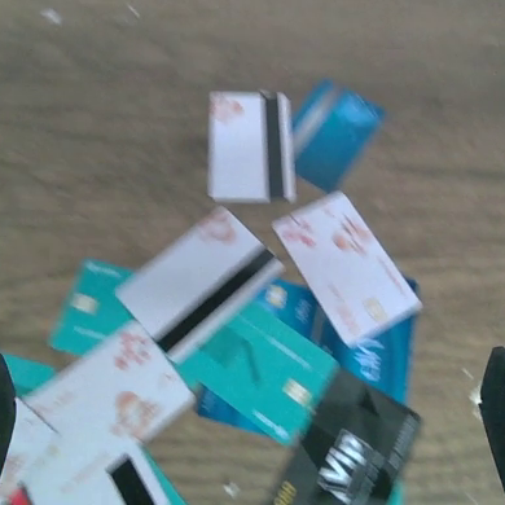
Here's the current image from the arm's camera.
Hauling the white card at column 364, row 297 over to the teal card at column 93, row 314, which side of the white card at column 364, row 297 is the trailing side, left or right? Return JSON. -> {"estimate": "right"}
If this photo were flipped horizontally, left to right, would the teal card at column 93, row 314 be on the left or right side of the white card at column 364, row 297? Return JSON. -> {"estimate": "right"}
